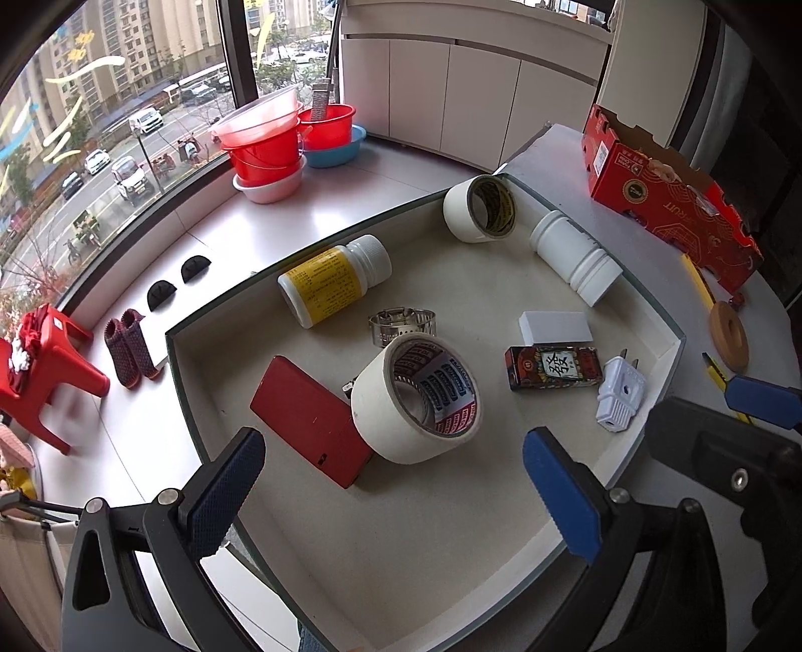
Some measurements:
Any idea how wide the yellow-labelled bottle at column 338, row 277 is?

33 mm

Which sits further from the lens, the shallow white tray at column 405, row 560 or the red box at column 627, row 175?

the red box

What's the distance from my viewpoint to the yellow-labelled bottle at column 338, row 277?

164 mm

What's the distance between the printed tape roll at column 419, row 426 and the red box at column 627, row 175?

365 mm

